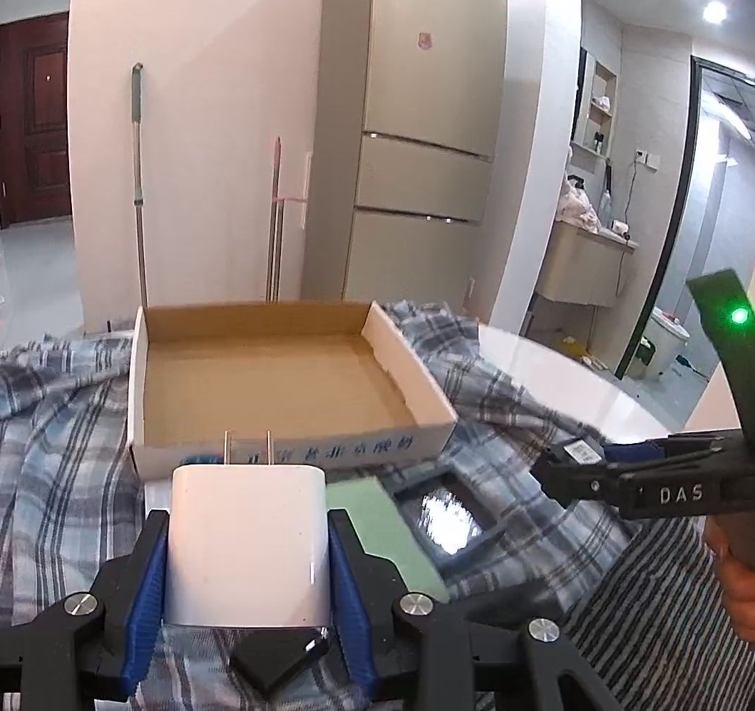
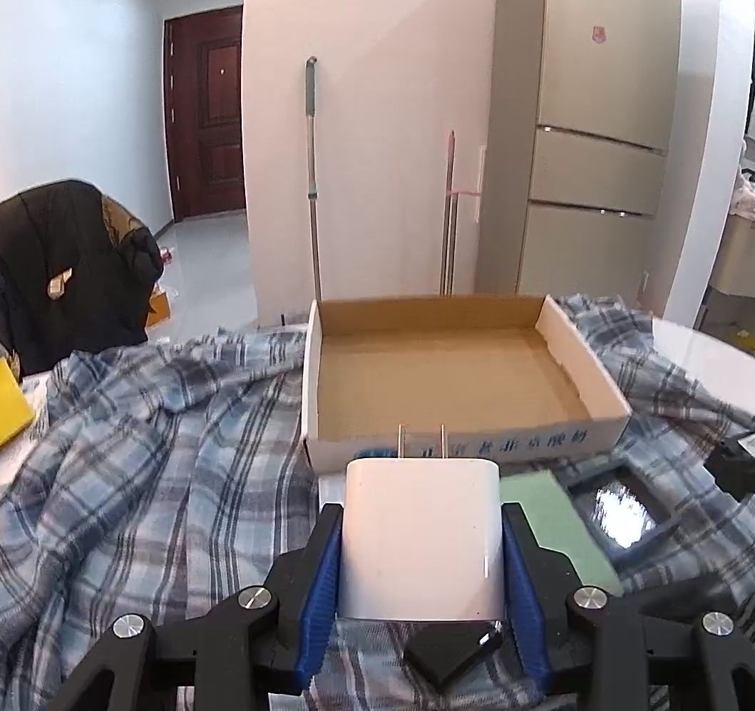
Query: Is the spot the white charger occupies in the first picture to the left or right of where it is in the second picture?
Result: left
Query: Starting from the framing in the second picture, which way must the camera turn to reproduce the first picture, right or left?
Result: right
